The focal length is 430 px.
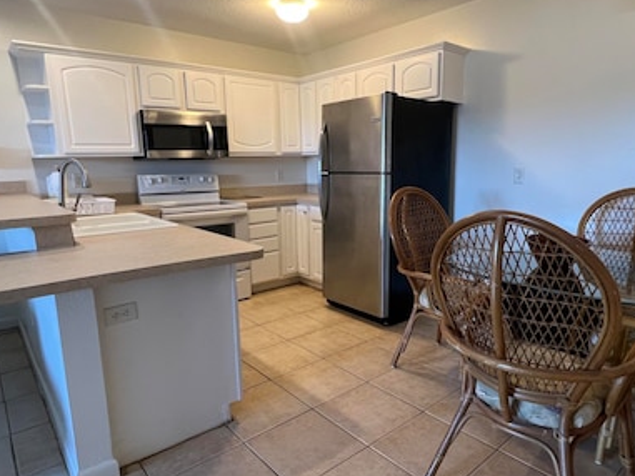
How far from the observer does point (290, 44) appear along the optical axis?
4.35 meters

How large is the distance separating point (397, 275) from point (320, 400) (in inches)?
48.7

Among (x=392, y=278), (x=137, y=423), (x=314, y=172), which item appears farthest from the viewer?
(x=314, y=172)

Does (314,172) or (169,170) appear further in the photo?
(314,172)

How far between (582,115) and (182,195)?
10.5ft

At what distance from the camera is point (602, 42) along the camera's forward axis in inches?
98.8

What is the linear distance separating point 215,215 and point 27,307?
1450 mm

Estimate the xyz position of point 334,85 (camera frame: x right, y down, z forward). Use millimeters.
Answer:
(163, -1371, 3860)

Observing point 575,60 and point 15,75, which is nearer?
point 575,60

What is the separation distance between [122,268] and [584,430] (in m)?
1.53

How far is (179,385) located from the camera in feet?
6.07

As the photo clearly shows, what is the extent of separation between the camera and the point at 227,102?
3906 millimetres

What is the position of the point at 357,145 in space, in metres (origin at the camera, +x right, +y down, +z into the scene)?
(0.30, -0.67, 3.12)

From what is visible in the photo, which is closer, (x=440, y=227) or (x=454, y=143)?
(x=440, y=227)

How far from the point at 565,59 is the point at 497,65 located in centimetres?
47

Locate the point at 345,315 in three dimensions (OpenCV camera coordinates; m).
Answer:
(0.24, 0.62, 3.42)

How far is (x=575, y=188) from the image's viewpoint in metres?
2.71

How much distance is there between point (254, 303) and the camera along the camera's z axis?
3.75 meters

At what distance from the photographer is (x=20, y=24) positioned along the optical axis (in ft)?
10.5

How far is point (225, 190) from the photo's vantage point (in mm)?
4326

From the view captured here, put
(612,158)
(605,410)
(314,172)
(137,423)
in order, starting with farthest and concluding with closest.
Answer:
(314,172) → (612,158) → (137,423) → (605,410)

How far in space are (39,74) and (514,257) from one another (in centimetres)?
353

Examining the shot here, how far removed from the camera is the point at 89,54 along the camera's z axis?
323 centimetres
